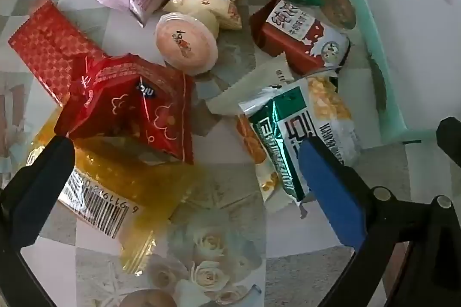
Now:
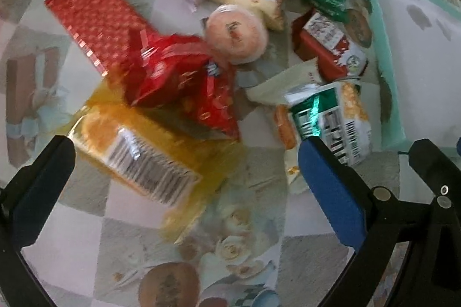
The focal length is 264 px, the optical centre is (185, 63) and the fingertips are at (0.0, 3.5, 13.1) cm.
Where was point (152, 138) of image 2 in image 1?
[89, 169]
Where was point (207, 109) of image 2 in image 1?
[151, 132]
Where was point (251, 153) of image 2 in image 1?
[217, 171]
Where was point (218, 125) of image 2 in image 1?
[165, 148]
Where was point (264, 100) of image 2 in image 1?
[225, 111]
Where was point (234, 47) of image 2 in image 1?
[186, 58]
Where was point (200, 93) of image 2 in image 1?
[141, 115]
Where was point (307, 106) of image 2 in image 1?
[267, 114]
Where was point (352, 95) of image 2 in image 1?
[324, 91]
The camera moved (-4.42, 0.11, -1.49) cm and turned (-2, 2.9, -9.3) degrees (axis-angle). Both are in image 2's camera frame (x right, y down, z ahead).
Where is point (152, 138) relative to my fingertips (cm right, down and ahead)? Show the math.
Same point in image 1: (89, 169)
Lens distortion: too large to triangulate
Depth by eye: about 12.9 cm
Right of the camera: about -1.7 cm
Down from the camera: about 3.8 cm
Offset = (right, down, depth) - fingertips = (-1.7, 3.8, 12.9) - (0.0, 3.5, 13.1) = (-1.7, 0.3, -0.2) cm
Is that point where the fingertips would close? yes
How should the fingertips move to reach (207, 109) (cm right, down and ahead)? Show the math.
Same point in image 1: (151, 132)
Lens distortion: small
Corrected for the turn = (151, 132) rotated by (2, -2.9, 9.3) degrees = (128, 115)
Disparity in x = 128 - 207 = -79 px
Pixels from centre = 128 - 185 = -57 px
Depth = (focal length * move right - pixels from centre * move ahead) / disparity = (264 * (-4.42) - (-57) * (-1.49)) / (-79) = (-1166.88 - 84.93) / (-79) = -1251.81 / (-79) = 15.8 cm
Right of the camera = (x - centre x) * depth / focal length = (207 - 185) * 15.8 / 264 = 1.3 cm
Down from the camera = (y - centre y) * depth / focal length = (109 - 63) * 15.8 / 264 = 2.8 cm
Offset = (right, down, depth) - fingertips = (1.3, 2.8, 15.8) - (0.0, 3.5, 13.1) = (1.3, -0.7, 2.7) cm
Is that point where the fingertips would close? no
